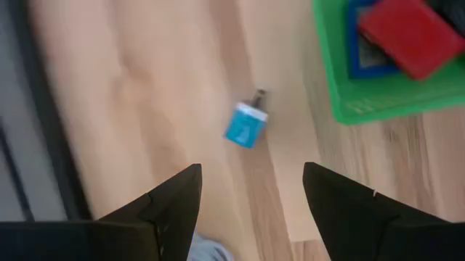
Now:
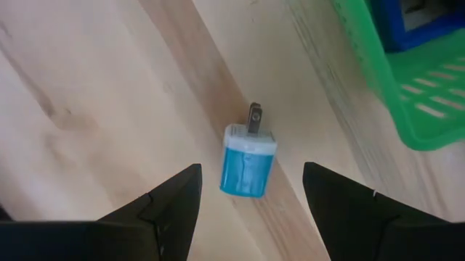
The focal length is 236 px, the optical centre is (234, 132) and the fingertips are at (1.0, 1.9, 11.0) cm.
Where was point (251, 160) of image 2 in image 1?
[249, 121]
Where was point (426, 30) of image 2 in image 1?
[372, 70]
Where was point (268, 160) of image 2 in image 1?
[259, 124]
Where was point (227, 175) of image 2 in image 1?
[231, 127]
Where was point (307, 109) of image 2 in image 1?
[294, 102]
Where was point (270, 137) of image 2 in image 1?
[265, 113]
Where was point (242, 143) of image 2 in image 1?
[246, 107]
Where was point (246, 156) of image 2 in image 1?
[246, 117]
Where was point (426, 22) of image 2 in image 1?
[374, 65]
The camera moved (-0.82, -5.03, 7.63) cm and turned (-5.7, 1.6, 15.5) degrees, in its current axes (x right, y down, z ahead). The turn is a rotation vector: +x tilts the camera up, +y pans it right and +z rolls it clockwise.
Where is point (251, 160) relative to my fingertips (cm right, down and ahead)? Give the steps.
In image 1: (249, 121)
Lens distortion: small
Without the rotation = (249, 121) rotated by (5.7, -1.6, -15.5) degrees = (236, 95)
Shift in y = 95 − 160 = -65 px
Pixels from centre = 95 − 132 = -37 px
Depth = (focal length × move down − pixels from centre × move ahead) ÷ shift = (236 × (-5.03) − (-37) × 7.63) ÷ (-65) = (-1187.08 − (-282.31)) ÷ (-65) = -904.77 ÷ (-65) = 13.9 cm
Right of the camera = (x − centre x) × depth ÷ focal length = (251 − 234) × 13.9 ÷ 236 = 1.0 cm
Down from the camera = (y − centre y) × depth ÷ focal length = (160 − 132) × 13.9 ÷ 236 = 1.6 cm
Offset = (right, down, depth) − fingertips = (1.0, 1.6, 13.9) − (1.0, 1.9, 11.0) = (0.0, -0.3, 2.9) cm
Is that point where the fingertips would close? no
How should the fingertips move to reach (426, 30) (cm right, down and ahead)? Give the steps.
In image 1: (372, 70)
Lens distortion: small
Without the rotation = (372, 70) rotated by (5.7, -1.6, -15.5) degrees = (343, 10)
Shift in x = 343 − 426 = -83 px
Pixels from centre = 343 − 234 = 109 px
Depth = (focal length × move right − pixels from centre × move ahead) ÷ shift = (236 × (-0.82) − 109 × 7.63) ÷ (-83) = (-193.52 − 831.67) ÷ (-83) = -1025.19 ÷ (-83) = 12.4 cm
Right of the camera = (x − centre x) × depth ÷ focal length = (426 − 234) × 12.4 ÷ 236 = 10.1 cm
Down from the camera = (y − centre y) × depth ÷ focal length = (30 − 132) × 12.4 ÷ 236 = -5.4 cm
Offset = (right, down, depth) − fingertips = (10.1, -5.4, 12.4) − (1.0, 1.9, 11.0) = (9.1, -7.3, 1.4) cm
Is that point where the fingertips would close? no
